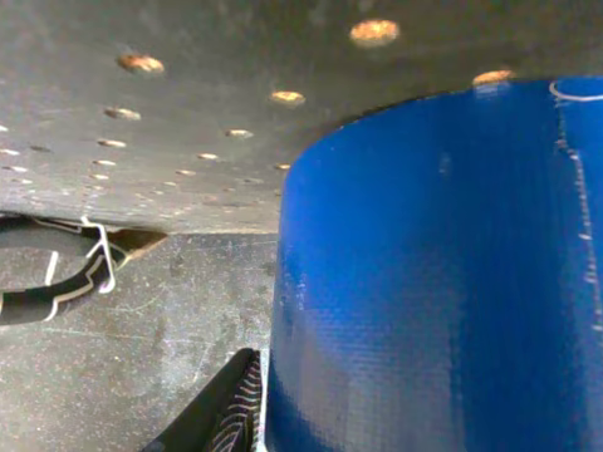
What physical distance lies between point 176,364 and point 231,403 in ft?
0.951

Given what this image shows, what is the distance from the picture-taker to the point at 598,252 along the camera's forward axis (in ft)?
0.158

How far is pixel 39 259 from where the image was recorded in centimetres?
38.7

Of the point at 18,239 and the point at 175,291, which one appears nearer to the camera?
the point at 18,239

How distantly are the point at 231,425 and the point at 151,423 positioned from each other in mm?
318

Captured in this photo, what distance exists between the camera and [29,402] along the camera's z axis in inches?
14.97

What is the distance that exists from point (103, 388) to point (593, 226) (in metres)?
0.398

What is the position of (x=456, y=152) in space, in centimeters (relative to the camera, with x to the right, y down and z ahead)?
(2.1, -1.0, 5.4)

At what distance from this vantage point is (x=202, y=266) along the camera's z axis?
339 millimetres

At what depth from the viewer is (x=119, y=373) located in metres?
0.354

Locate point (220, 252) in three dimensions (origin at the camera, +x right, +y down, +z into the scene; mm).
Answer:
(-65, 22, 335)

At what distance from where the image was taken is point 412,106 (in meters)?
0.057

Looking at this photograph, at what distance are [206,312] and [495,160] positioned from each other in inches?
12.24

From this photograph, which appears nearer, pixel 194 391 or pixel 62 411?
pixel 194 391

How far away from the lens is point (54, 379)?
374 mm

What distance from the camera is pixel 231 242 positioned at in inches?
13.11

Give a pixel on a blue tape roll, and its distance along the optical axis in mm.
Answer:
(480, 276), 51 mm

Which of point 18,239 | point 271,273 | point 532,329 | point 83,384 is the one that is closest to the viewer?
point 532,329
